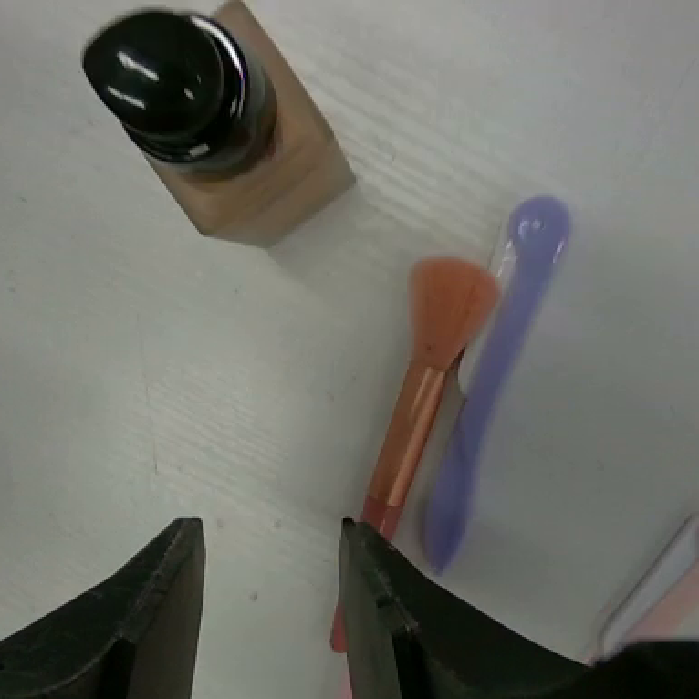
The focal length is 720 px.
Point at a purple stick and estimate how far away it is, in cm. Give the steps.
Position in the image: (477, 411)
Edges: (425, 554), (549, 197)
Size in pixels = √((549 − 425)² + (554 − 197)²) = 378 px
Real size ≈ 10.1 cm
Depth = focal length × real size / size in pixels = 720 × 10.1 / 378 = 19.2 cm
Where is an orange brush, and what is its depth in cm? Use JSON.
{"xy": [413, 404], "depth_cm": 19.4}
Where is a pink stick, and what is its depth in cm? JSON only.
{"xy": [687, 568], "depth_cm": 19.6}
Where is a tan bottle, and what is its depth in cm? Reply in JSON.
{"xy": [241, 154], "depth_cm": 12.1}
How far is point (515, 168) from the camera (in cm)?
18.3
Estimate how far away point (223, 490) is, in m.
0.216
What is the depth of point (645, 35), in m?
0.172
